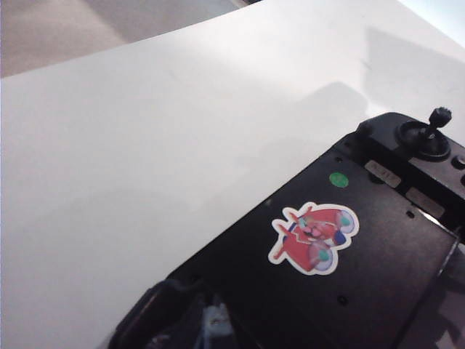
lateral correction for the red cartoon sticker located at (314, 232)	right
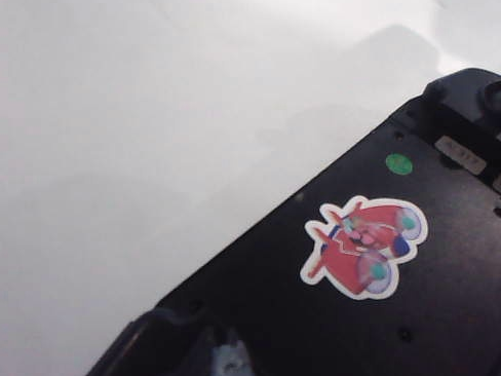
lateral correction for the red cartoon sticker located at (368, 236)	right
